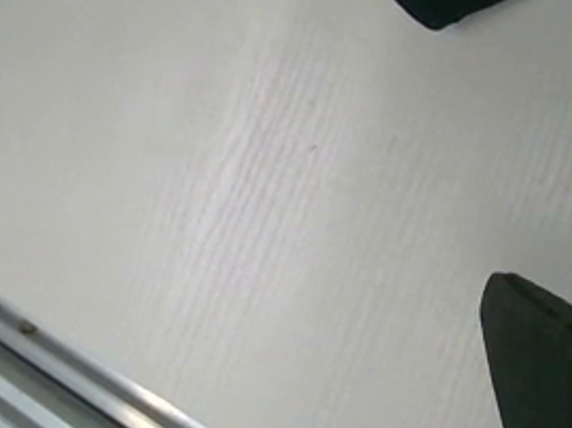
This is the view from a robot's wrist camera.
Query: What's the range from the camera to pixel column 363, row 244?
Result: Around 12.5 inches.
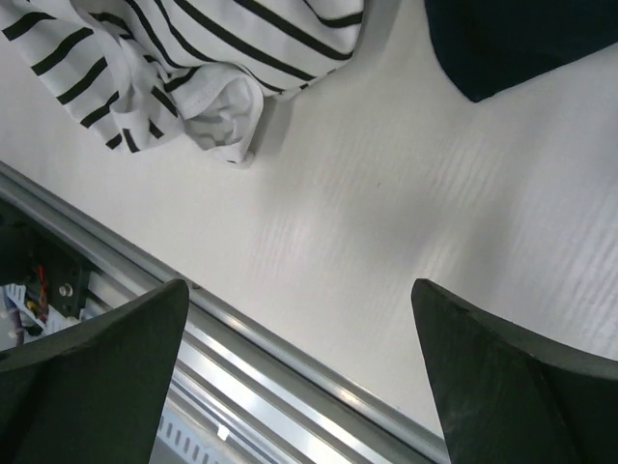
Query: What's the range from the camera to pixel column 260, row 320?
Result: Around 11.1 inches.
